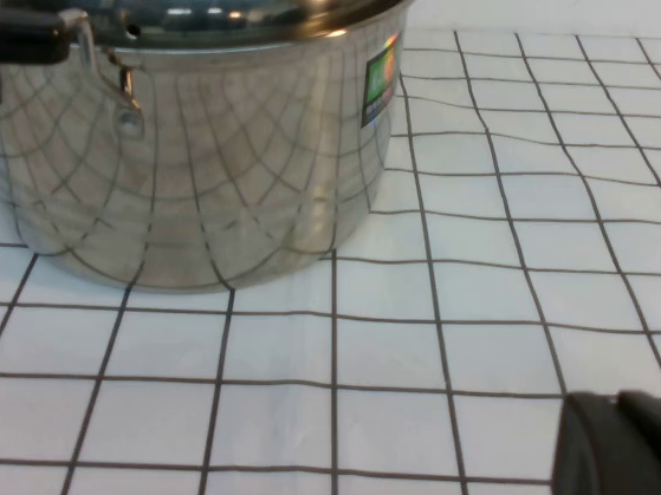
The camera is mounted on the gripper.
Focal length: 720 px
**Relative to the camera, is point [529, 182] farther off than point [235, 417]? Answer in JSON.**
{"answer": true}

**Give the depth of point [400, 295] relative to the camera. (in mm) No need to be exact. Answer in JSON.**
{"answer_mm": 347}

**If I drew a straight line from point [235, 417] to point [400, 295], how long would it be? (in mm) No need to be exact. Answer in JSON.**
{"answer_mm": 103}

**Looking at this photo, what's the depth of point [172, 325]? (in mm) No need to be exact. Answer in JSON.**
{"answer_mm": 324}

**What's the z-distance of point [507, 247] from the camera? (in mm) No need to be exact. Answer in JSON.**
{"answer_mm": 379}

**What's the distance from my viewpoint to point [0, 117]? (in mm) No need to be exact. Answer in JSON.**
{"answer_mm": 288}

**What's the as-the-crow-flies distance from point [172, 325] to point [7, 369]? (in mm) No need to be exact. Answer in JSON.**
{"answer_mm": 69}

